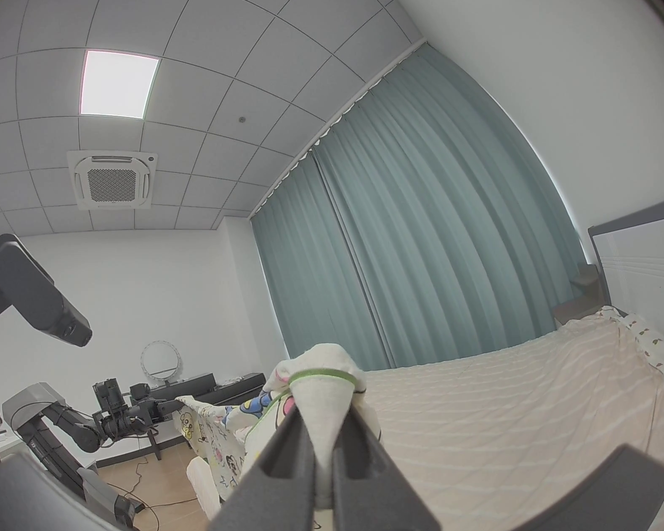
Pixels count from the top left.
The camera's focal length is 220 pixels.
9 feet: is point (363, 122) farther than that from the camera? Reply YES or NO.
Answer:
NO
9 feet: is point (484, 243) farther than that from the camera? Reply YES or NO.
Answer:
NO
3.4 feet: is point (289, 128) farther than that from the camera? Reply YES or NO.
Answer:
YES
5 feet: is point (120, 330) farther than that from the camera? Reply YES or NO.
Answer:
YES
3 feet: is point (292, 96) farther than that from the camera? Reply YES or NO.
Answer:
YES
